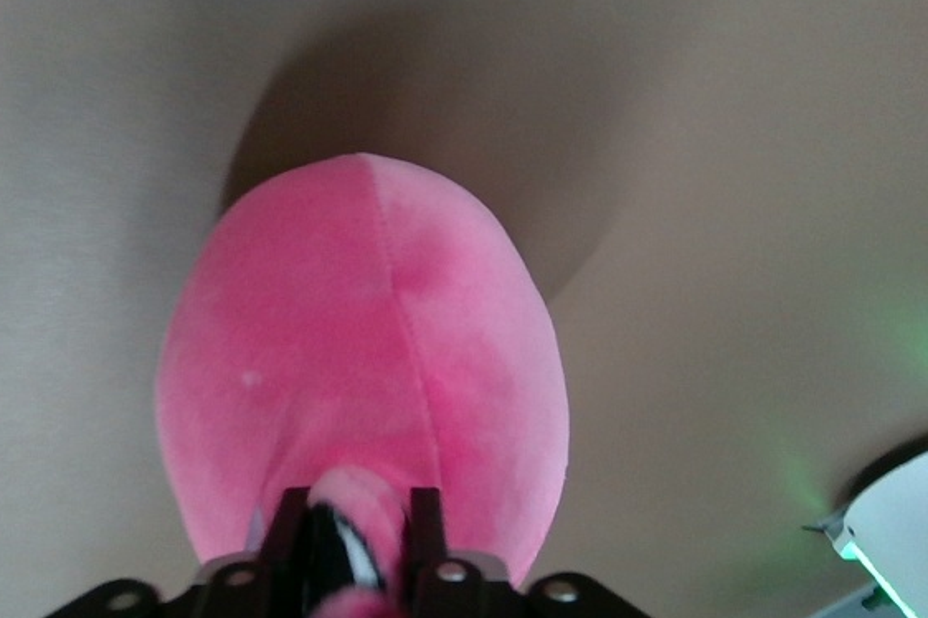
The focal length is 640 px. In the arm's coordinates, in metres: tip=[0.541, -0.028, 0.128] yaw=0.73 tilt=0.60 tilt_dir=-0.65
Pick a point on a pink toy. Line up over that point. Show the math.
Pink toy: pixel (360, 352)
Where the gripper would land: (331, 228)
Gap right in the picture ≈ 0.003 m
Gap up in the picture ≈ 0.035 m, after correcting for the viewing angle (in raw pixels, the point is below the landing spot)
Picture right, in the arm's axes = (cos(yaw), sin(yaw)) = (cos(0.73), sin(0.73)) = (0.745, 0.667)
Picture up, in the arm's axes = (-sin(yaw), cos(yaw)) = (-0.667, 0.745)
Move = gap right · picture right + gap up · picture up = 0.003 · (0.745, 0.667) + 0.035 · (-0.667, 0.745) = (-0.021, 0.028) m
New position = tip + move = (0.541, -0.028) + (-0.021, 0.028) = (0.520, 0.000) m
Distance to move = √((-0.021)² + 0.028²) = 0.035 m
Lined up before the move (within 0.02 m)? 0.035 ≥ 0.02, so no
